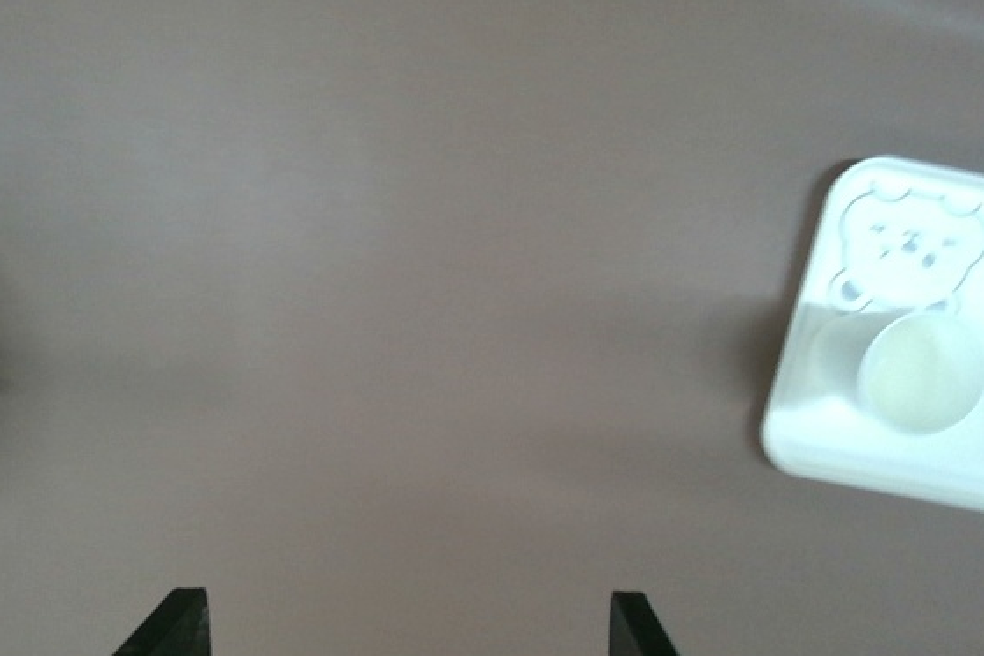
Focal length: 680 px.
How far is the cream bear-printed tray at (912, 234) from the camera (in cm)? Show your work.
Real span ≈ 22.3 cm
Edges: (881, 489), (942, 168)
Apparent span = √((942 - 881)² + (489 - 168)²) = 327 px
Depth = focal length · real span / apparent span = 680 · 22.3 / 327 = 46.4 cm
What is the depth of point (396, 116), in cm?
45.5
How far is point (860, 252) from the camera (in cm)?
46.0
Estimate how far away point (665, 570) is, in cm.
50.6
